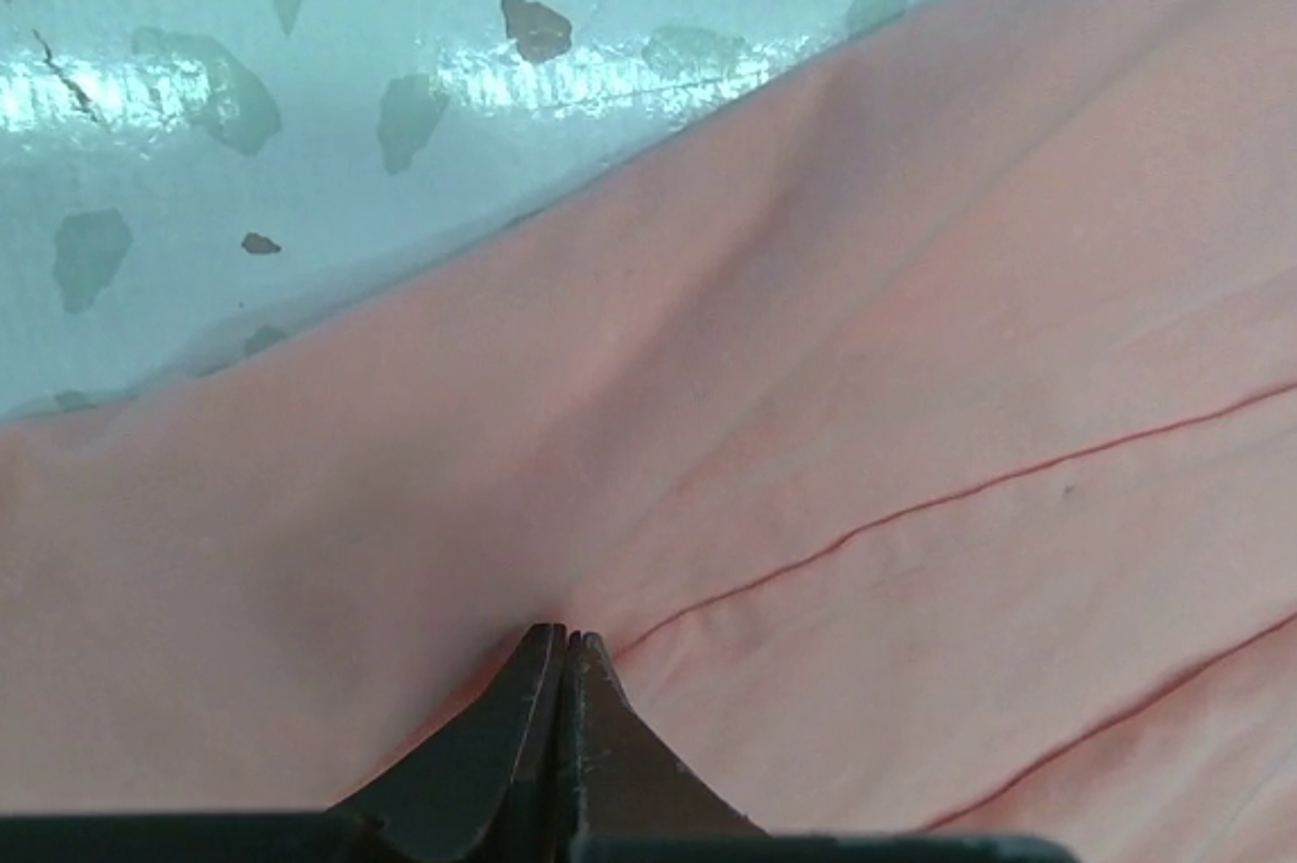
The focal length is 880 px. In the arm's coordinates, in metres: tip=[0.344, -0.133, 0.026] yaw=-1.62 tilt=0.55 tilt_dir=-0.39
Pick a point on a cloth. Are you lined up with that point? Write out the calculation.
Cloth: pixel (895, 405)
Spot straight below the gripper: (555, 614)
Error right in the picture ≈ 0.063 m
Error up in the picture ≈ 0.036 m
Picture right, in the arm's axes = (cos(yaw), sin(yaw)) = (cos(-1.62), sin(-1.62)) = (-0.049, -0.999)
Picture up, in the arm's axes = (-sin(yaw), cos(yaw)) = (0.999, -0.049)
Move = error right · picture right + error up · picture up = 0.063 · (-0.049, -0.999) + 0.036 · (0.999, -0.049) = (0.033, -0.065) m
New position = tip + move = (0.344, -0.133) + (0.033, -0.065) = (0.377, -0.198) m
Length of the move = √(0.033² + (-0.065)²) = 0.073 m
Lined up (within 0.02 m)? 0.073 ≥ 0.02, so no
